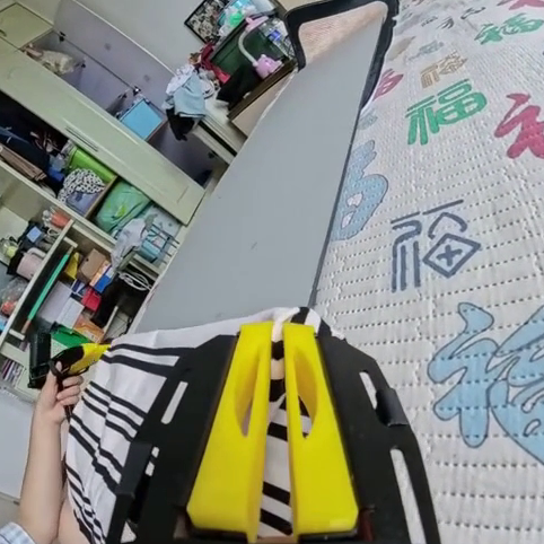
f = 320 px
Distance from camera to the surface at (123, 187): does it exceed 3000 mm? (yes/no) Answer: No.
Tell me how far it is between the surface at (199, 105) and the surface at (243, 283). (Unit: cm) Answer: Straight line: 193.1 cm.
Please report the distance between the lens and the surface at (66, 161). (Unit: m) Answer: Close to 2.120 m.
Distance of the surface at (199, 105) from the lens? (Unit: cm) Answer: It's 189.8 cm away.
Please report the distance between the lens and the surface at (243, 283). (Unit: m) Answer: That's 0.361 m.
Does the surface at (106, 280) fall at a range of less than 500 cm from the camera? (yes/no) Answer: Yes.
